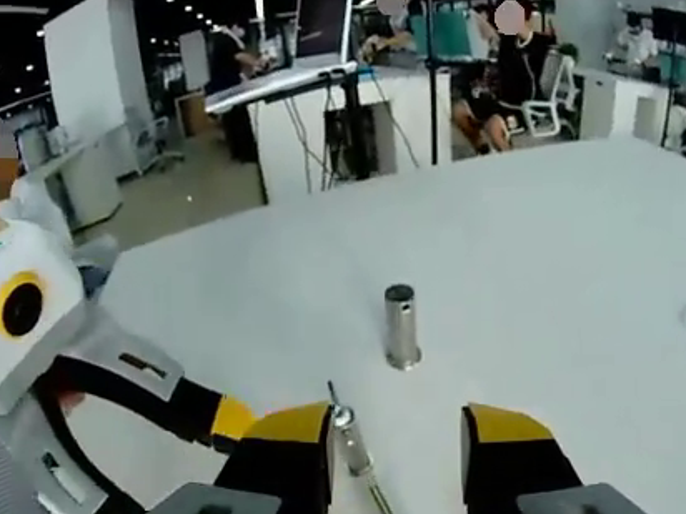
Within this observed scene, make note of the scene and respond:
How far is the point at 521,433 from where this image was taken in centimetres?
7.3

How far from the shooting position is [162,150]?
12.605ft

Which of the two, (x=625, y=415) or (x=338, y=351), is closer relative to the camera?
(x=625, y=415)

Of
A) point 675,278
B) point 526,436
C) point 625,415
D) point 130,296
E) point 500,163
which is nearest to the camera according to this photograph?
point 526,436

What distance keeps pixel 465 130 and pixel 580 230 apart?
187.4 centimetres

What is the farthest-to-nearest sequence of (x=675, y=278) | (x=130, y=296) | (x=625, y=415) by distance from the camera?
1. (x=130, y=296)
2. (x=675, y=278)
3. (x=625, y=415)

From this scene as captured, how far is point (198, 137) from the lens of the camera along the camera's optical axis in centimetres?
424.0

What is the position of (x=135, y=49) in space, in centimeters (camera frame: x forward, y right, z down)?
(317.1, -256.8, -244.8)

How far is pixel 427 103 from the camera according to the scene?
5.996ft

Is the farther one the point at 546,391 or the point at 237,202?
the point at 237,202

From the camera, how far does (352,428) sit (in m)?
0.15

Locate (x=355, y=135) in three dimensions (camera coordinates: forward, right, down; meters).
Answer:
(0.800, 0.026, -0.286)

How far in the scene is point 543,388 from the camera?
0.21 metres

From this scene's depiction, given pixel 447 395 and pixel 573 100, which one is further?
pixel 573 100

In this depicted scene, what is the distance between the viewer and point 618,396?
0.18 metres

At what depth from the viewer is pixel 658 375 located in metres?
0.18

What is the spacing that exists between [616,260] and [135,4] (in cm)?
516.3

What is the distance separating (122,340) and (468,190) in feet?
1.51

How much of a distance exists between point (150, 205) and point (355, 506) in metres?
3.19

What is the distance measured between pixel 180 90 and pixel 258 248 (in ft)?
14.66

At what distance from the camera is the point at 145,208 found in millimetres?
2760

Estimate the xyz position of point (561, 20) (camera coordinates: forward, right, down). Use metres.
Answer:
(3.426, 2.970, -3.351)

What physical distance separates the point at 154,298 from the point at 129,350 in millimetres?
248
